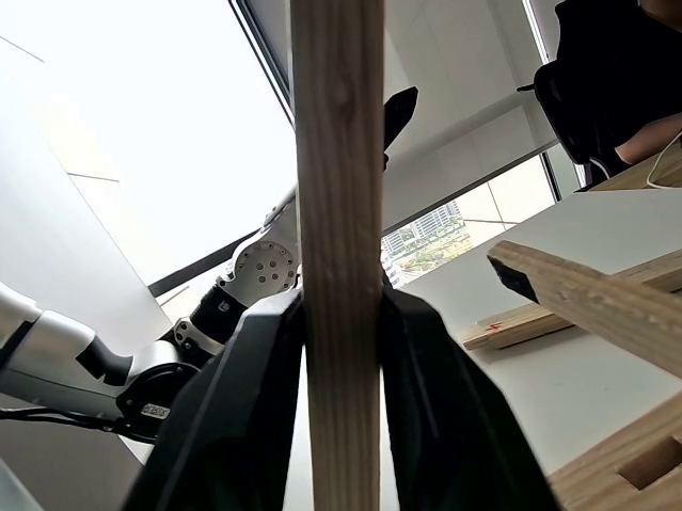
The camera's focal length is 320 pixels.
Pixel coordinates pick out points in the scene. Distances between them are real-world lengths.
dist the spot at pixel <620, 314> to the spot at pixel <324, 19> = 0.11 m
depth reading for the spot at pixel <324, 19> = 0.08 m
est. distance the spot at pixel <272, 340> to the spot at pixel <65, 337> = 0.32 m
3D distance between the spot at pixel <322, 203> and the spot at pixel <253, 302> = 0.24 m
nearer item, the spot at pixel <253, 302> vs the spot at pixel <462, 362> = The spot at pixel <462, 362>
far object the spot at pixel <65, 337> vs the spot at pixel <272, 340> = The spot at pixel <65, 337>
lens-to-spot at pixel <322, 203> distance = 0.09 m
